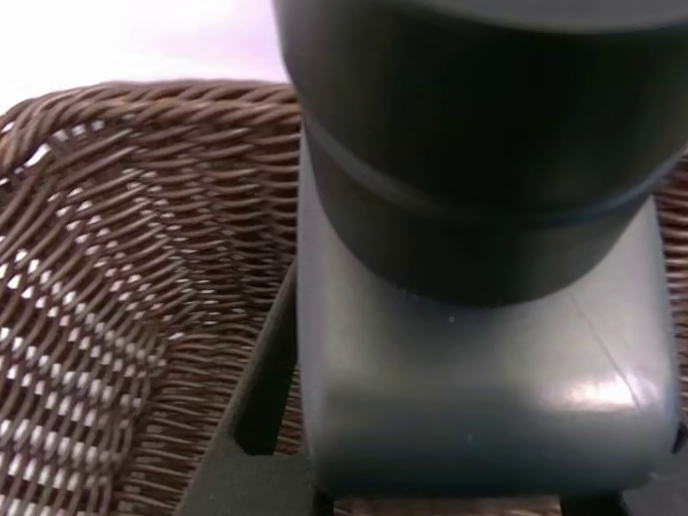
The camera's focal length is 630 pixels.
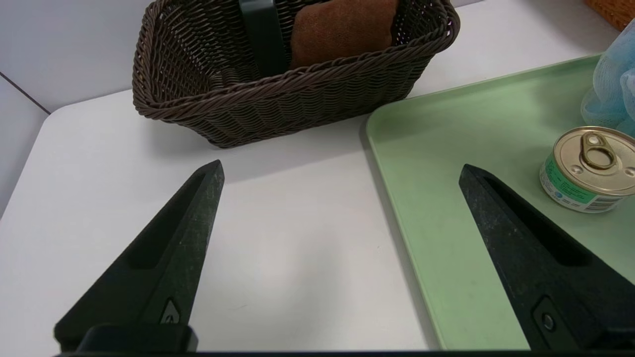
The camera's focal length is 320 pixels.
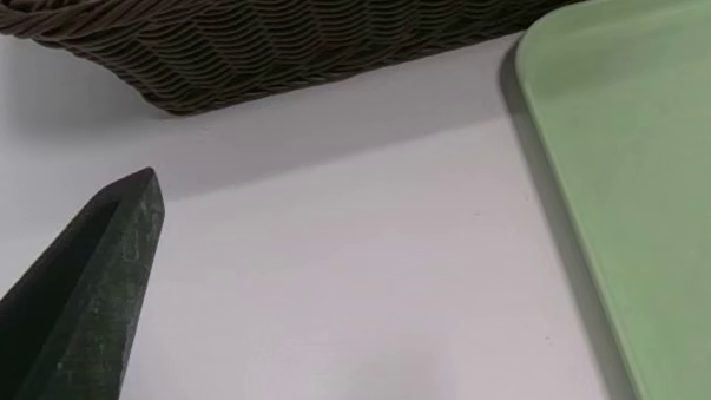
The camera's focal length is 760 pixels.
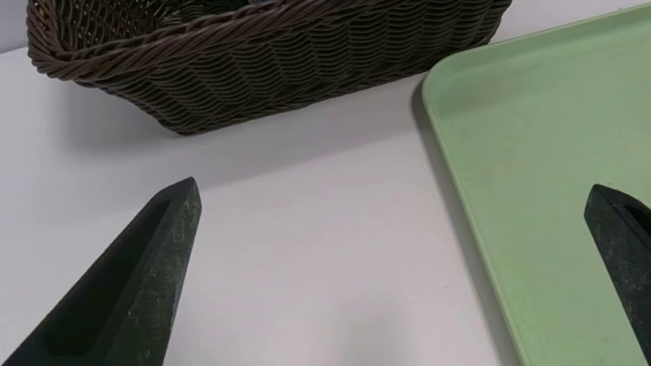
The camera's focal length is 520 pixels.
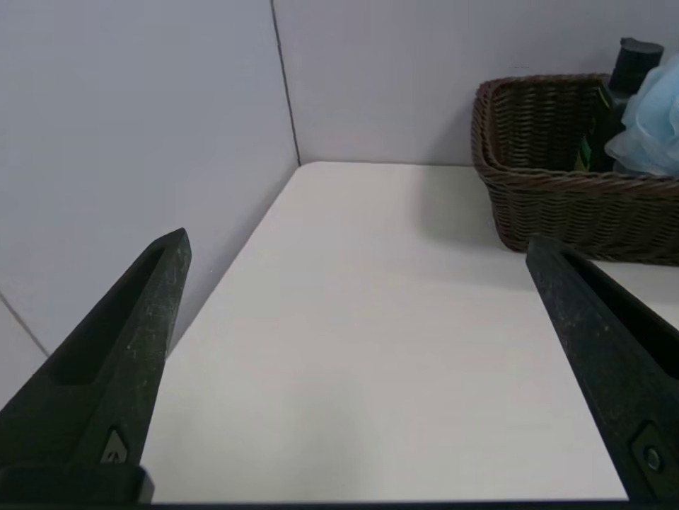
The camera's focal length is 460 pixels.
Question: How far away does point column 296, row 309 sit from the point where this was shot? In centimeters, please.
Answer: about 40.0 centimeters

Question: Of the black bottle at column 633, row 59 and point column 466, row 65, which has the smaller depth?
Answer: the black bottle at column 633, row 59

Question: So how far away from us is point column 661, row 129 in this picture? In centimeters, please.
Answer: about 32.8 centimeters

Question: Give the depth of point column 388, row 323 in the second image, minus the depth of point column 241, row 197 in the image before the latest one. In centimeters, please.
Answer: -8.4 centimeters

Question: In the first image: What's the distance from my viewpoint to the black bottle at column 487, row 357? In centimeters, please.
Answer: about 6.8 centimeters

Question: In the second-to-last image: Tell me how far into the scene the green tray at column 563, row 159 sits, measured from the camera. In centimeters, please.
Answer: about 29.3 centimeters

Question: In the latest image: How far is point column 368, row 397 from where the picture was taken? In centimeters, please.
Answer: about 32.3 centimeters

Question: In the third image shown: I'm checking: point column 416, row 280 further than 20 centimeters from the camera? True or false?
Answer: true

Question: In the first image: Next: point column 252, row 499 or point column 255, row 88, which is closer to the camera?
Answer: point column 252, row 499

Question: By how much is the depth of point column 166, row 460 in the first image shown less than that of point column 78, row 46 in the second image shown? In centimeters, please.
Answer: 18.2 centimeters

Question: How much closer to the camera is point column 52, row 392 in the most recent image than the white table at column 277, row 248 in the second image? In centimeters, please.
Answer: 22.2 centimeters

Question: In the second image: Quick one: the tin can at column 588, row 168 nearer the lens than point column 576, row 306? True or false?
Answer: false

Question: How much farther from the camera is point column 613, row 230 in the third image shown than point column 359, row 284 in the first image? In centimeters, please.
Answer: 22.3 centimeters

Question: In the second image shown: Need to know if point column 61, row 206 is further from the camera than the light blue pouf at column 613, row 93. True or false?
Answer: true

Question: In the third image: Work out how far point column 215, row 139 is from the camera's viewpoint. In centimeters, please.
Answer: about 36.5 centimeters

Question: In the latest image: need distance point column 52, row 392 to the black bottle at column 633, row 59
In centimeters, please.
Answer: about 46.4 centimeters

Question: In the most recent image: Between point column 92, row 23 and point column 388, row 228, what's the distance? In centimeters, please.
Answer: about 31.2 centimeters

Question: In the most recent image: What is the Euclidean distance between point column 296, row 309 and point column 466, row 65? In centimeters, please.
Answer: about 31.9 centimeters

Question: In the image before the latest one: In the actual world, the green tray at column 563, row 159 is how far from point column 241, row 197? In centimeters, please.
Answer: about 19.2 centimeters

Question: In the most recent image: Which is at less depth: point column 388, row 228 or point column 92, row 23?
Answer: point column 92, row 23

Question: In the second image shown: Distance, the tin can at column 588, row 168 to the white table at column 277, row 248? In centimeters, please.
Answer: about 26.2 centimeters

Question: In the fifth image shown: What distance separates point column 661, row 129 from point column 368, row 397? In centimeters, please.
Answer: about 28.1 centimeters

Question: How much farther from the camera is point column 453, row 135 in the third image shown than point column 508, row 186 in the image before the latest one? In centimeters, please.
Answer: 5.0 centimeters

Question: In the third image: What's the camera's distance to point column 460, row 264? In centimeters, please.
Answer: about 30.1 centimeters

